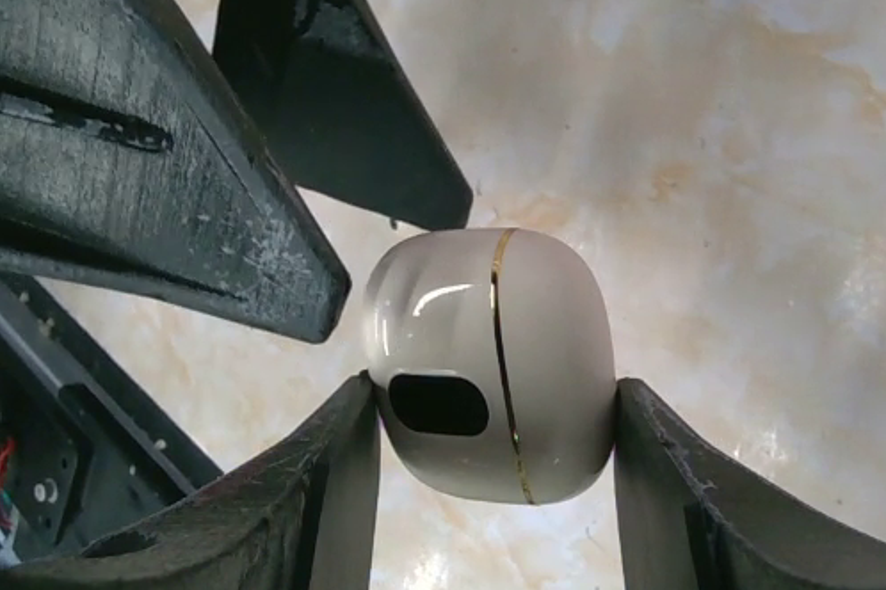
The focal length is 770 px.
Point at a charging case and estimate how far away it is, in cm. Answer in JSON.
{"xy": [491, 366], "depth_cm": 12.4}
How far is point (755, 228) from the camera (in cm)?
22.5
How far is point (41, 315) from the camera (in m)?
0.458
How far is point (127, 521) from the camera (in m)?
0.401
